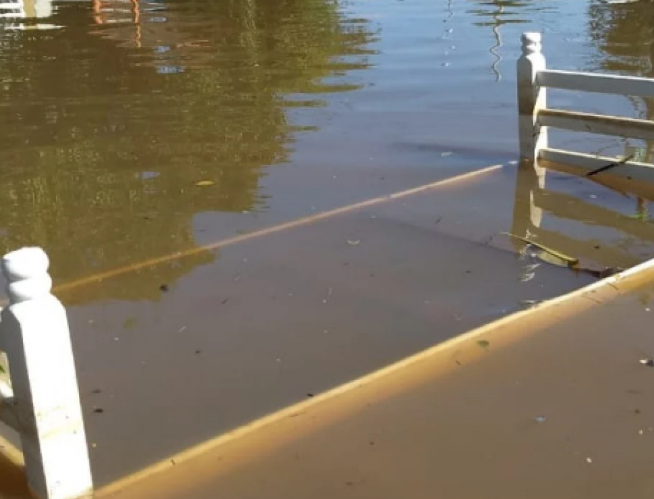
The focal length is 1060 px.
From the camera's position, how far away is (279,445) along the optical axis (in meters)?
3.19

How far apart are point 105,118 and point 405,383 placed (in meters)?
4.06

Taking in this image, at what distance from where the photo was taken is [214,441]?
127 inches

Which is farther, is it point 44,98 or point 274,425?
point 44,98

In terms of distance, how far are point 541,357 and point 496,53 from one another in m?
5.93

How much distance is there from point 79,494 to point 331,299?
1.59 metres

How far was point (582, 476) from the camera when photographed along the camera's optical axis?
2.99m

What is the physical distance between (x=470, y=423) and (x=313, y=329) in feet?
3.00

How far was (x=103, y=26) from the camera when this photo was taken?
10.3 metres

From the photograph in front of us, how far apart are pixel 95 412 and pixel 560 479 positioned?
148 cm

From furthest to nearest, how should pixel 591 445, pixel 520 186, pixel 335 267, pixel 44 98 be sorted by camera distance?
pixel 44 98, pixel 520 186, pixel 335 267, pixel 591 445

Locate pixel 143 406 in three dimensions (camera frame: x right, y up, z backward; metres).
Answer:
(-0.60, -0.51, -3.51)

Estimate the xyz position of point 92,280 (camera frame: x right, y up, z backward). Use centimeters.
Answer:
(-99, -13, -451)

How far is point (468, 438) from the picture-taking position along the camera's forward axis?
3.20m

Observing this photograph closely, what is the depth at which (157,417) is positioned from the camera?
344 centimetres

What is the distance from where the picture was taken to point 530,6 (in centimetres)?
1201

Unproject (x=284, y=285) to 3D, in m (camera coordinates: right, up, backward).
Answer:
(-0.18, -0.15, -4.41)

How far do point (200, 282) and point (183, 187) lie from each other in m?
1.28

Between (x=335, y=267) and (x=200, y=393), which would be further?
(x=335, y=267)

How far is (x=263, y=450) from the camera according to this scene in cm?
316

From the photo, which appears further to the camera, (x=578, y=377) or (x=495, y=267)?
(x=495, y=267)

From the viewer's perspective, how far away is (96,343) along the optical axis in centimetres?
396

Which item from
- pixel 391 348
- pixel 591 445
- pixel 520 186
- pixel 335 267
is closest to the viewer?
pixel 591 445
